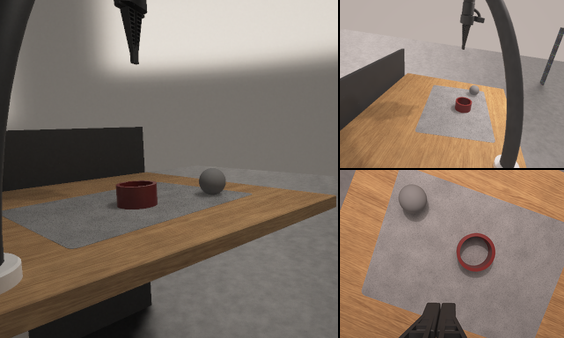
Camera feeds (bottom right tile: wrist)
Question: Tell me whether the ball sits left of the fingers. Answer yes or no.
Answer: Yes

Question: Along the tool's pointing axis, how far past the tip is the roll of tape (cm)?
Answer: 29.9

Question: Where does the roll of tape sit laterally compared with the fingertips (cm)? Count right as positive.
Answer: 9.5

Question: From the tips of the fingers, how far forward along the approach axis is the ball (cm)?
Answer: 26.0

